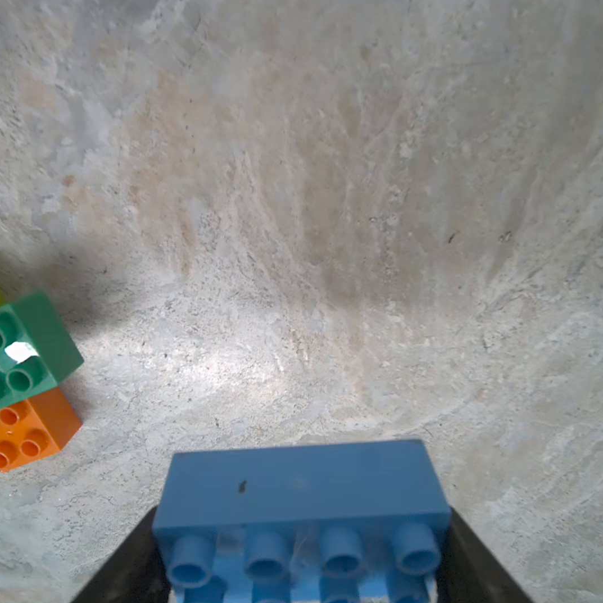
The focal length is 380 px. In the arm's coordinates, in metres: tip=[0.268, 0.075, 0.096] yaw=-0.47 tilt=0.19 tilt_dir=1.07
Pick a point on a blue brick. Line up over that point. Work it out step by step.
Blue brick: pixel (286, 524)
Where the gripper would land: (297, 523)
Offset right in the picture ~ -0.002 m
Offset up in the picture ~ 0.013 m
Picture right, in the arm's axes = (cos(yaw), sin(yaw)) = (cos(-0.47), sin(-0.47)) = (0.892, -0.453)
Picture up, in the arm's axes = (-sin(yaw), cos(yaw)) = (0.453, 0.892)
Move = offset right * picture right + offset up * picture up = -0.002 * (0.892, -0.453) + 0.013 * (0.453, 0.892) = (0.004, 0.013) m
Target = tip + move = (0.268, 0.075) + (0.004, 0.013) = (0.272, 0.088) m
Length of the move = sqrt(0.004**2 + 0.013**2) = 0.014 m
Lined up before the move (within 0.02 m)? 0.014 < 0.02, so yes
